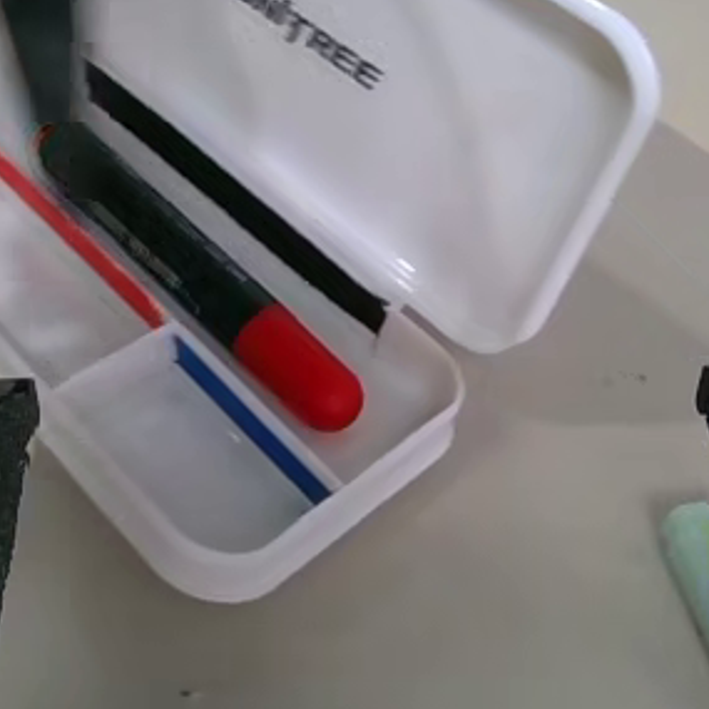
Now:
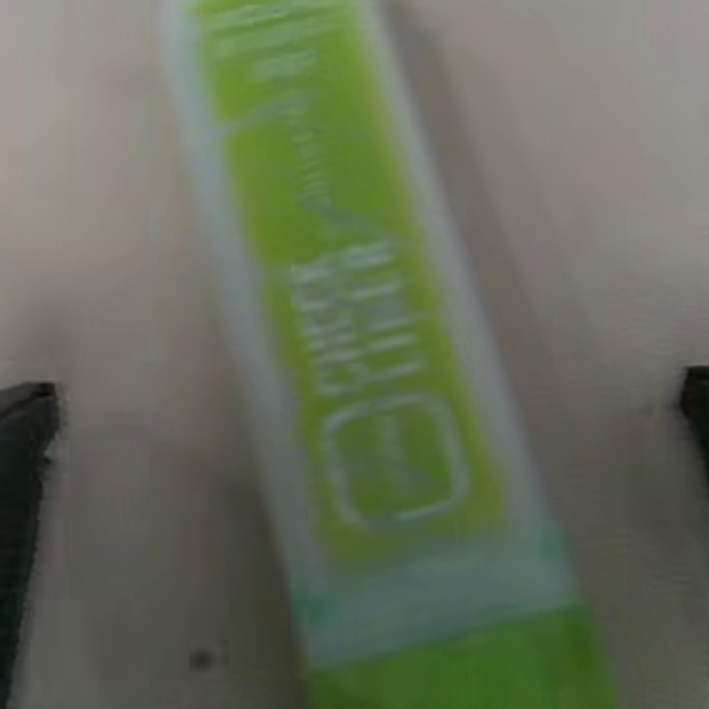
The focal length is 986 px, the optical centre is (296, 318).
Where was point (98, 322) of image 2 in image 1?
[684, 705]
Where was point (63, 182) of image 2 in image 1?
[642, 622]
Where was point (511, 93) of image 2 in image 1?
out of view
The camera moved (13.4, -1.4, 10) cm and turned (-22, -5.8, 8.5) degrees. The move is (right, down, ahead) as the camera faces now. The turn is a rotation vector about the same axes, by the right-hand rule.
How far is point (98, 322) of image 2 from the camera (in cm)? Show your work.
In image 1: (684, 705)
Lens distortion: small
With the camera's turn undone = (684, 705) rotated by (22, 5.8, -8.5) degrees = (802, 251)
Shift in x = 802 − 98 = 704 px
Pixels from centre = 802 − 296 = 506 px
Depth = (focal length × move right − pixels from centre × move ahead) / shift = (986 × 13.4 − 506 × 10) / 704 = (13212.4 − 5060) / 704 = 8152.4 / 704 = 11.6 cm
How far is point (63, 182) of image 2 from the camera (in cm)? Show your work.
In image 1: (642, 622)
Lens distortion: small
With the camera's turn undone = (642, 622) rotated by (22, 5.8, -8.5) degrees = (760, 177)
Shift in x = 760 − 63 = 697 px
Pixels from centre = 760 − 296 = 464 px
Depth = (focal length × move right − pixels from centre × move ahead) / shift = (986 × 13.4 − 464 × 10) / 697 = (13212.4 − 4640) / 697 = 8572.4 / 697 = 12.3 cm
